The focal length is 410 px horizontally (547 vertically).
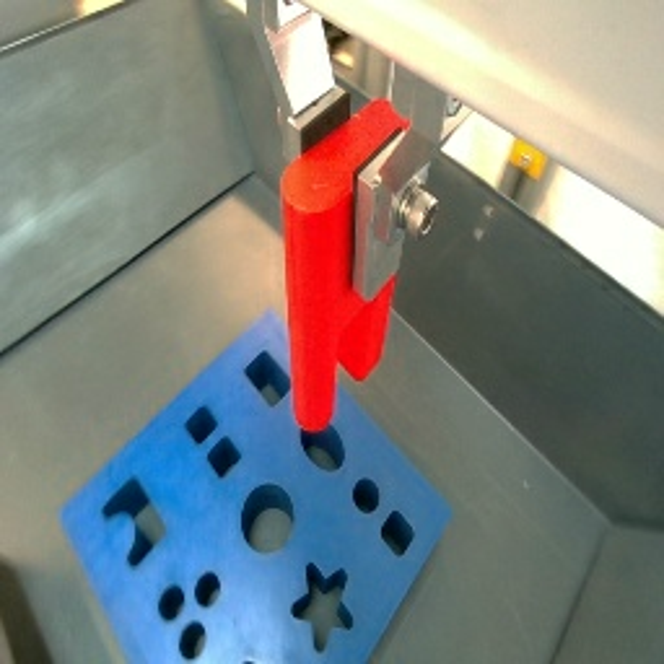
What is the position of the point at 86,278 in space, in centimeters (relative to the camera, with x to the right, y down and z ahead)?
(-28.1, -4.7, 47.4)

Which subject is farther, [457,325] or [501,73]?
[457,325]

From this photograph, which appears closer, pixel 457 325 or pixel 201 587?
pixel 201 587

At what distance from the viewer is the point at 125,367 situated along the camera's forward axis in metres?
0.438

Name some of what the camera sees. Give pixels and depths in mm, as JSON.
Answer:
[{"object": "blue block", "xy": [255, 509], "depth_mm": 358}]

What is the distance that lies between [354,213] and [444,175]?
300 millimetres

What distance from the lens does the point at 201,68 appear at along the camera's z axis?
489 mm

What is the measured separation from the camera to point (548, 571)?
0.364 metres

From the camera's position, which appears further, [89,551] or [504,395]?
[504,395]

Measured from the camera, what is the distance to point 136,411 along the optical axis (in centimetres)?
41.4

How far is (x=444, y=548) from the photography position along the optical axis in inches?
14.51

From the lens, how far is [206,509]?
0.326 metres

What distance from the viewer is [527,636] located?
340 millimetres

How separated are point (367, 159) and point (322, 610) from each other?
0.299 meters

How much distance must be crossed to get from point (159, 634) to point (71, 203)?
344 mm

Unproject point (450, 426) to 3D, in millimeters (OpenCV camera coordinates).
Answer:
(132, 75, 425)

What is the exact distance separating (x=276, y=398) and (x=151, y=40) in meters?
0.321

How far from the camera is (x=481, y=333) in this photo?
1.381 feet
